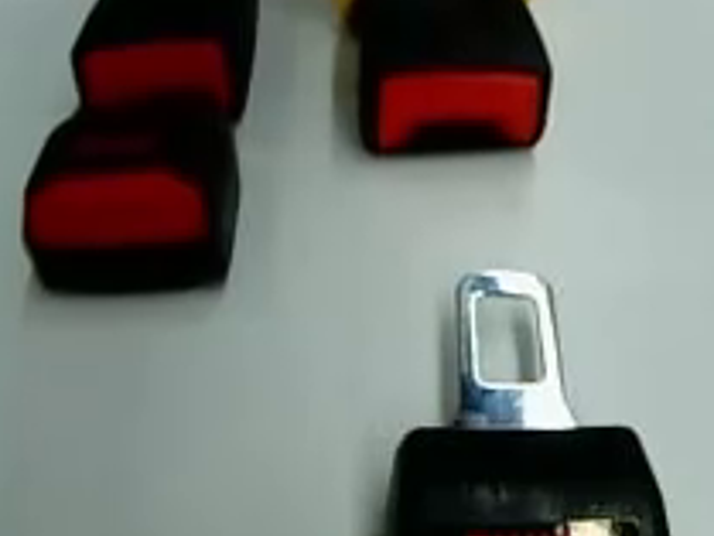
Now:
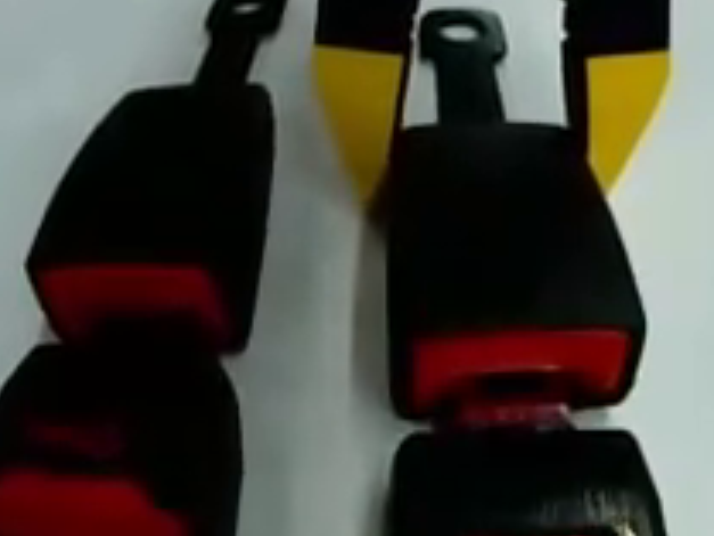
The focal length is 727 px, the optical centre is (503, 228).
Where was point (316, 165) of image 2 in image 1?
out of view
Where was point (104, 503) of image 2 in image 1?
[138, 189]
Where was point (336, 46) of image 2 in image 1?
out of view
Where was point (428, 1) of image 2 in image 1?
out of view
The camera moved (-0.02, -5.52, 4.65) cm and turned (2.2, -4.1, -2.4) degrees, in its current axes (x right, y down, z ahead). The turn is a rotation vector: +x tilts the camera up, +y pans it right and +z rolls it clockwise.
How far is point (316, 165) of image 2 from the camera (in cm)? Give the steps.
Match in image 1: out of view, so can't triangulate
Depth by eye ≈ 20.3 cm
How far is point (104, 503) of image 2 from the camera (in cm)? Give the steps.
Match in image 1: (138, 189)
Lens distortion: too large to triangulate
Depth by eye ≈ 10.9 cm
